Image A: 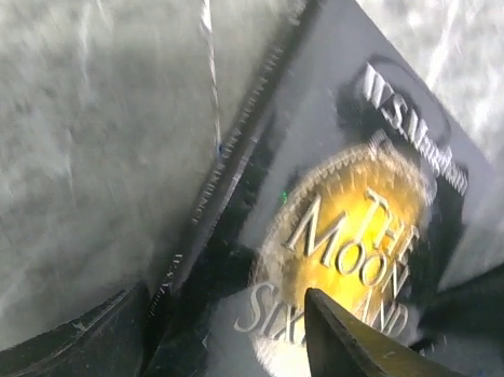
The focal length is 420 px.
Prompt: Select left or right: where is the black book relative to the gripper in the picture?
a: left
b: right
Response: b

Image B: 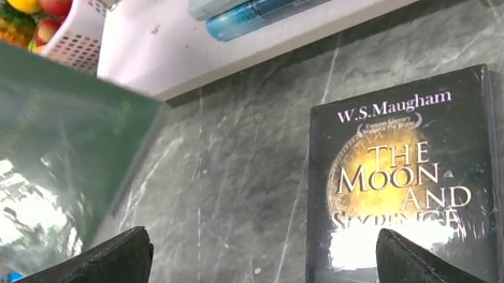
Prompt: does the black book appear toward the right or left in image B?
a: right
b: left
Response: a

